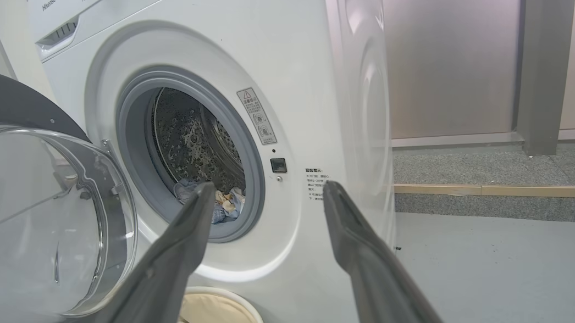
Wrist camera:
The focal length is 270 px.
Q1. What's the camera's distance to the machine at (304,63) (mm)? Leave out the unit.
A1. 301

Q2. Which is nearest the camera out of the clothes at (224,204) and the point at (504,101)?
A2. clothes at (224,204)

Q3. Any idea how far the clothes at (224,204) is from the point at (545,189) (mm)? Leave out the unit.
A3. 942

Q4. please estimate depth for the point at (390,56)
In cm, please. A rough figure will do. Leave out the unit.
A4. 108

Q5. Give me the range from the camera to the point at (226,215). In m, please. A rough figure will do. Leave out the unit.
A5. 0.59

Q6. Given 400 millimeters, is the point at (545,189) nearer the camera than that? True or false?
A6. false

